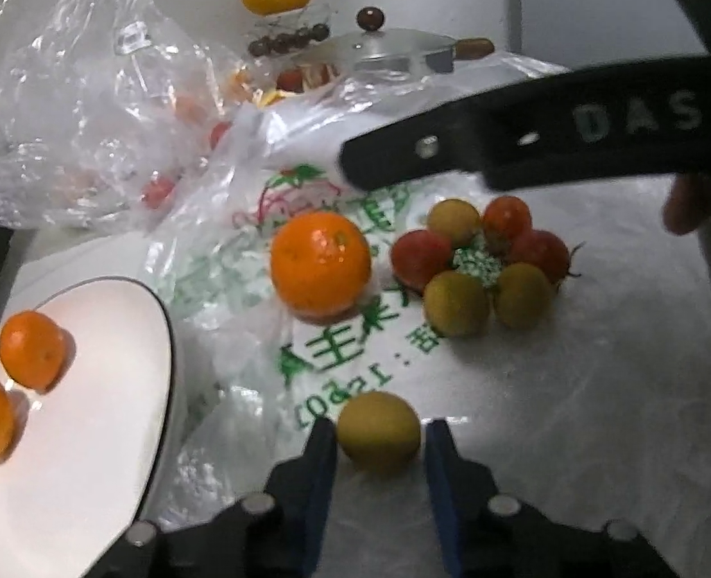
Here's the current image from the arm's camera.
[request] Compare the point at 421,385 with the point at 319,130: which one is closer to the camera?
[reply] Should be the point at 421,385.
[request] If you stretched a string from the point at 652,483 straight to the point at 353,60, how long would it be?
[reply] Roughly 35.7 cm in a straight line.
[request] which is deeper the point at 675,460 or the point at 353,60
[reply] The point at 353,60, I'd say.
[request] Tell me how far into the scene the point at 652,483 sits, measured from the camera.
[reply] About 9.3 cm from the camera.
